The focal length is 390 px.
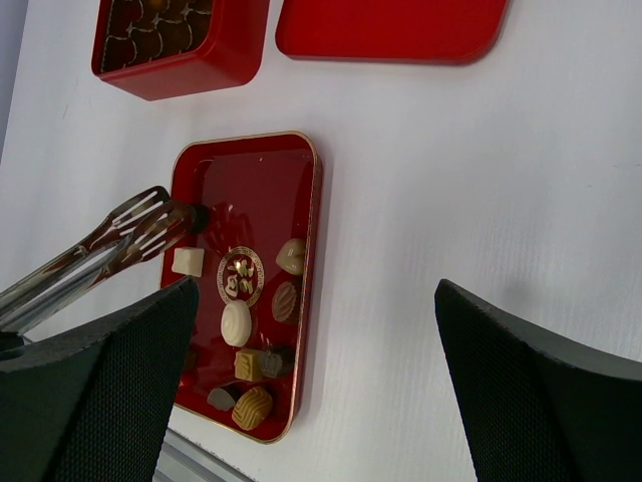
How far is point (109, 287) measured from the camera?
451mm

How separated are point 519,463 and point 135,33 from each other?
0.451 m

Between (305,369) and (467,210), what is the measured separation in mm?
166

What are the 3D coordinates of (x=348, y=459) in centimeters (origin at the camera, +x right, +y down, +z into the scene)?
(1.8, 15.5, 27.6)

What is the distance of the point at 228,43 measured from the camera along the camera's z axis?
0.324 metres

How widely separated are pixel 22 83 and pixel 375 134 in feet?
2.185

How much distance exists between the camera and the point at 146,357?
10.7cm

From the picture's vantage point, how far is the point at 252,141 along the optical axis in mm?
328

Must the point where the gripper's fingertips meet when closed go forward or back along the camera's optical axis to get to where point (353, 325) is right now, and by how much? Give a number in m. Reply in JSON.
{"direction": "forward", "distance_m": 0.135}

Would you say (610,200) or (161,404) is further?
(610,200)

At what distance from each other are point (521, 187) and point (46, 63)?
69.9 cm

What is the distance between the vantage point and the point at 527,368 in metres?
0.084

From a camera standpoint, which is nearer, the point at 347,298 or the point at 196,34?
the point at 347,298

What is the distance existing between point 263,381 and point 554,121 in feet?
0.897

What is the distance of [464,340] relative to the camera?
0.395 ft

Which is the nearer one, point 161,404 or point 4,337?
point 161,404

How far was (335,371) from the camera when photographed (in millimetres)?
288

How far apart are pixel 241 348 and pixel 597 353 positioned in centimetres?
29.1

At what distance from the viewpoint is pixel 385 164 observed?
283 mm

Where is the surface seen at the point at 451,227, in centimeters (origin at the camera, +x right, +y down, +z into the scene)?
(8.4, -0.9, 25.4)

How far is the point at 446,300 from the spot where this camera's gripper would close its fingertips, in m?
0.048

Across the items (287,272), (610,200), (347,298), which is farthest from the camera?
(287,272)

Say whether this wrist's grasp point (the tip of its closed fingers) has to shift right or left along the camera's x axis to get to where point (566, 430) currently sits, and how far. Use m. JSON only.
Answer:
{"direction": "right", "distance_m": 0.047}

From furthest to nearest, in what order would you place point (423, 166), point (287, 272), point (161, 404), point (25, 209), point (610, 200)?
point (25, 209), point (287, 272), point (423, 166), point (610, 200), point (161, 404)

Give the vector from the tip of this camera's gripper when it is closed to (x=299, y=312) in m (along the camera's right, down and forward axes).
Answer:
(-0.015, 0.037, 0.150)

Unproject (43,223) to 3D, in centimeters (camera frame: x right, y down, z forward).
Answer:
(-39.8, -2.5, 55.4)

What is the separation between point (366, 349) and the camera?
0.909ft
